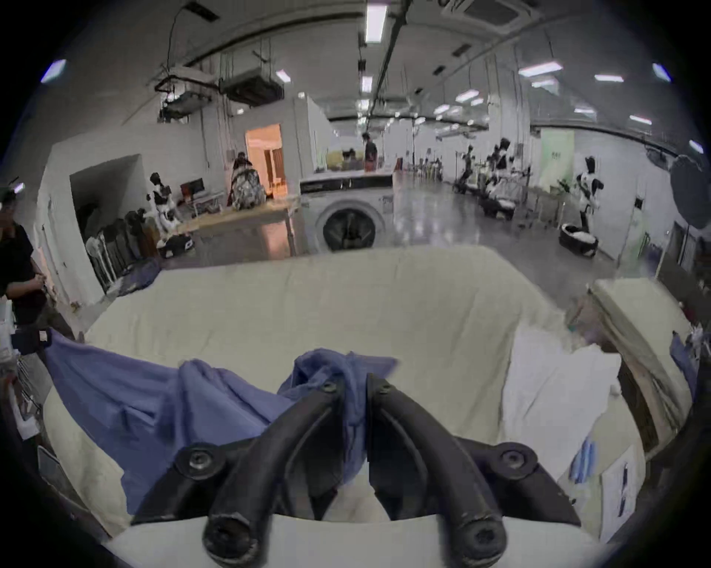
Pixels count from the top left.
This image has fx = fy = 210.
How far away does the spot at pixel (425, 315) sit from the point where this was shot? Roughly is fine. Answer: The spot at pixel (425, 315) sits about 51 centimeters away.
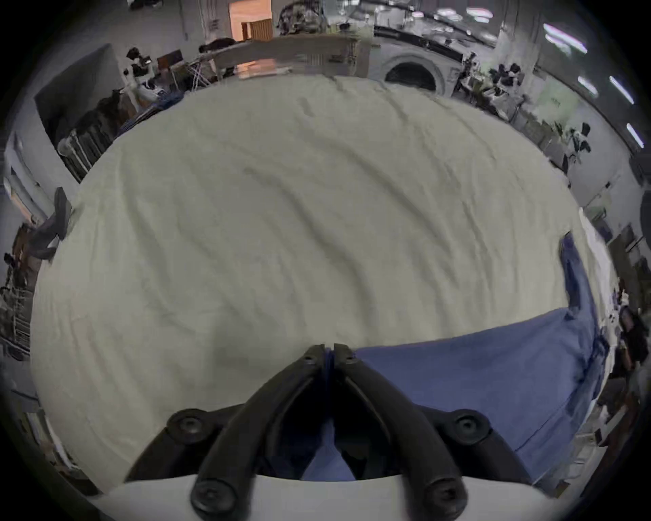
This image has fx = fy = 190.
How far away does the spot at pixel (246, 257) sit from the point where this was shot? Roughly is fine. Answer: The spot at pixel (246, 257) sits about 15 centimeters away.
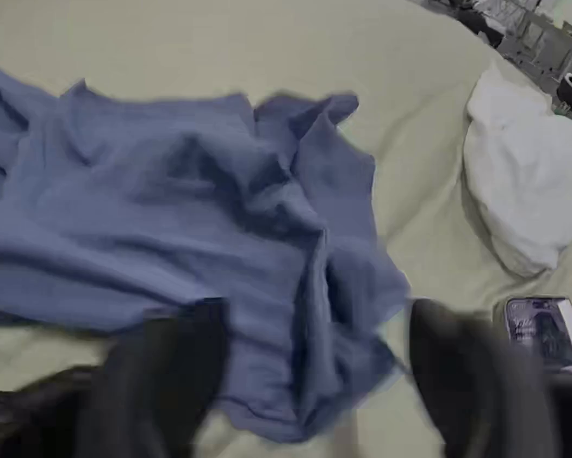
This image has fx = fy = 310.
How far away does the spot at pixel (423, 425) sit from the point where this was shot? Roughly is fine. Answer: The spot at pixel (423, 425) sits about 14 centimeters away.
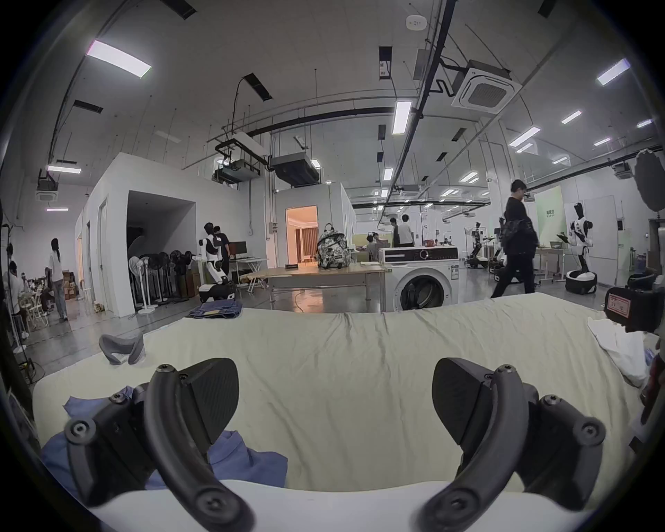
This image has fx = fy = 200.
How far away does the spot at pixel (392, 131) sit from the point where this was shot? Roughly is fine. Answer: The spot at pixel (392, 131) sits about 360 centimeters away.
